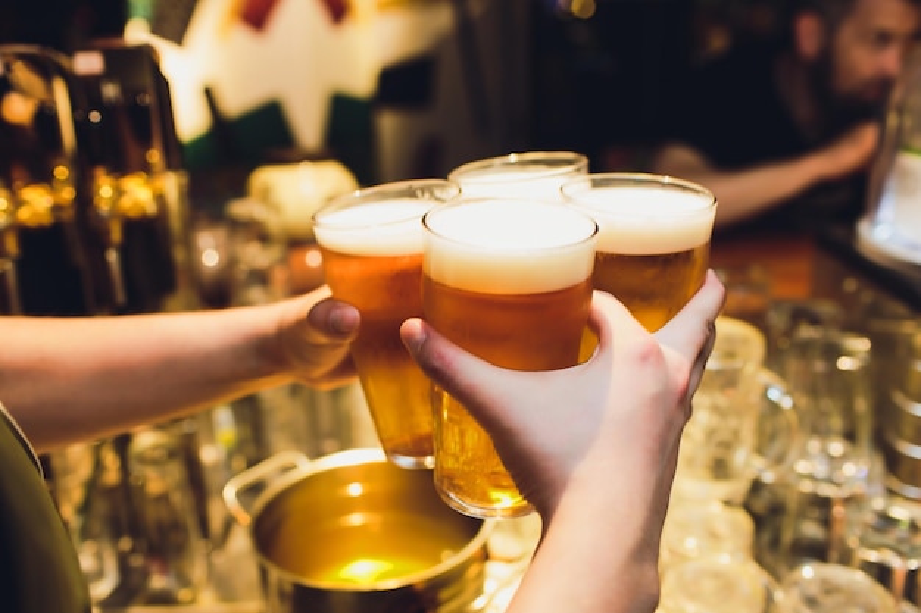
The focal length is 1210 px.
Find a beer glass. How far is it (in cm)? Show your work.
Pixel: (502, 319)
Endpoints: (467, 513), (523, 202)
Apparent size = √((523 - 467)² + (513 - 202)²) = 316 px
Actual size ≈ 14.6 cm
Depth = focal length × actual size / apparent size = 1210 × 14.6 / 316 = 55.9 cm
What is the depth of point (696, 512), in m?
0.771
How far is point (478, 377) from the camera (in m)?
0.517
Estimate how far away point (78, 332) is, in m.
0.724
